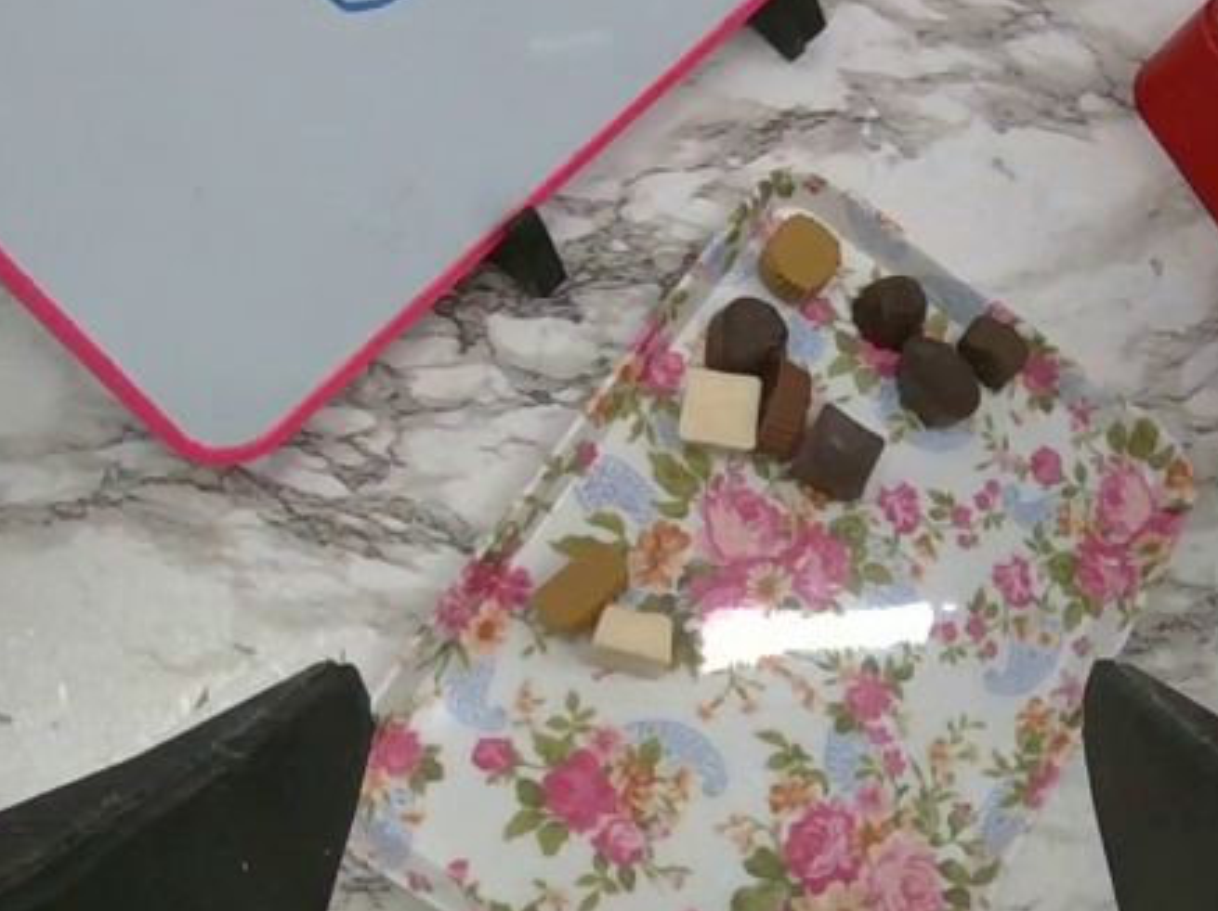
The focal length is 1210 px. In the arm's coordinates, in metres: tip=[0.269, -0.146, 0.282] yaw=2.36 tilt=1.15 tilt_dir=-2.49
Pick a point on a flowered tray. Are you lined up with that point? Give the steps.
Flowered tray: pixel (714, 834)
Where the gripper would land if lowered vertically: (516, 791)
Error right in the picture ≈ 0.067 m
Error up in the picture ≈ -0.014 m
Picture right, in the arm's axes = (cos(yaw), sin(yaw)) = (cos(2.36), sin(2.36)) = (-0.710, 0.704)
Picture up, in the arm's axes = (-sin(yaw), cos(yaw)) = (-0.704, -0.710)
Move = error right × picture right + error up × picture up = 0.067 × (-0.710, 0.704) + (-0.014) × (-0.704, -0.710) = (-0.038, 0.057) m
New position = tip + move = (0.269, -0.146) + (-0.038, 0.057) = (0.231, -0.089) m
Distance to move = √((-0.038)² + 0.057²) = 0.069 m
Lined up (within 0.02 m)? 0.069 ≥ 0.02, so no
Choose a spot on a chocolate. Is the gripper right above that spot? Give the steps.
Chocolate: pixel (840, 452)
Where the gripper would land if lowered vertically: (516, 791)
Error right in the picture ≈ 0.104 m
Error up in the picture ≈ 0.118 m
Picture right, in the arm's axes = (cos(yaw), sin(yaw)) = (cos(2.36), sin(2.36)) = (-0.710, 0.704)
Picture up, in the arm's axes = (-sin(yaw), cos(yaw)) = (-0.704, -0.710)
Move = error right × picture right + error up × picture up = 0.104 × (-0.710, 0.704) + 0.118 × (-0.704, -0.710) = (-0.157, -0.011) m
New position = tip + move = (0.269, -0.146) + (-0.157, -0.011) = (0.112, -0.157) m
Distance to move = √((-0.157)² + (-0.011)²) = 0.157 m
Lined up (within 0.02 m)? 0.157 ≥ 0.02, so no
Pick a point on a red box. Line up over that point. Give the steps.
Red box: pixel (1208, 104)
Where the gripper would land if lowered vertically: (516, 791)
Error right in the picture ≈ 0.265 m
Error up in the picture ≈ 0.283 m
Picture right, in the arm's axes = (cos(yaw), sin(yaw)) = (cos(2.36), sin(2.36)) = (-0.710, 0.704)
Picture up, in the arm's axes = (-sin(yaw), cos(yaw)) = (-0.704, -0.710)
Move = error right × picture right + error up × picture up = 0.265 × (-0.710, 0.704) + 0.283 × (-0.704, -0.710) = (-0.387, -0.014) m
New position = tip + move = (0.269, -0.146) + (-0.387, -0.014) = (-0.118, -0.160) m
Distance to move = √((-0.387)² + (-0.014)²) = 0.387 m
Lined up to begin with (within 0.02 m)? 0.387 ≥ 0.02, so no
